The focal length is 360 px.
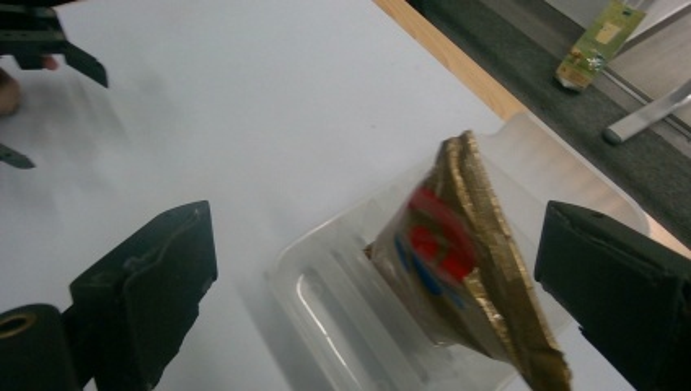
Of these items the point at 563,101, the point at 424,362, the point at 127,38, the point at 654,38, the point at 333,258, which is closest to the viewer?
the point at 424,362

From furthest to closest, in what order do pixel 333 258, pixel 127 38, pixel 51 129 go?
pixel 127 38 → pixel 51 129 → pixel 333 258

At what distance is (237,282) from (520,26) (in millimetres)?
1643

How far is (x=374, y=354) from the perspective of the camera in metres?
0.27

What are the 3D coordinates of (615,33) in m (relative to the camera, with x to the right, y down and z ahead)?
(0.929, -0.556, 1.209)

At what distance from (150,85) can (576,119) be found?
136.8cm

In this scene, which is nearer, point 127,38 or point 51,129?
point 51,129

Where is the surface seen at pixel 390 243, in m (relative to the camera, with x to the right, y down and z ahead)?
(0.024, 0.026, 0.188)

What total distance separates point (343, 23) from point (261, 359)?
1.309ft

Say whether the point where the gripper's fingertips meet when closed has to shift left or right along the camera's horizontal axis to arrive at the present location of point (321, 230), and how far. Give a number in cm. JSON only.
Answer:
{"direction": "left", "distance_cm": 2.8}

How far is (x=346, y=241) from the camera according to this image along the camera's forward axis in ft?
1.03

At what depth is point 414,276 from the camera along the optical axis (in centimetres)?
17.8

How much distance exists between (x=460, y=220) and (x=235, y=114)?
0.31 metres

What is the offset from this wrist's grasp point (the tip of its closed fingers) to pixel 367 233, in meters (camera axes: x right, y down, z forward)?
(0.011, 0.028, 0.208)

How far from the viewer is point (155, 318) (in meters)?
0.07

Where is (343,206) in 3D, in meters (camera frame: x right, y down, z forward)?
(-0.002, 0.010, 0.333)

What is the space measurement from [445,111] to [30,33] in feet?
1.28

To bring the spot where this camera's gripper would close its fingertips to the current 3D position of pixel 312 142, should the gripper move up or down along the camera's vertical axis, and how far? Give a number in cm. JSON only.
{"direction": "up", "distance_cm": 6.1}

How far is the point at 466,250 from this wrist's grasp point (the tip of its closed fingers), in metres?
0.04

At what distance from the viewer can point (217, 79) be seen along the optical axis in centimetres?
39.8

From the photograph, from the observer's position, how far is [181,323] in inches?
2.93

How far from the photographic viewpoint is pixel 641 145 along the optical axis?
1.22m

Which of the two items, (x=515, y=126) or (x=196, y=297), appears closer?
(x=196, y=297)

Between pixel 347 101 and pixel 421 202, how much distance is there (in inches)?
10.56

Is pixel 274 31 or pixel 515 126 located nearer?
pixel 515 126

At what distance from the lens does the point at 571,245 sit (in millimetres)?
79

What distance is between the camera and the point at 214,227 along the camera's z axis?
0.32 meters
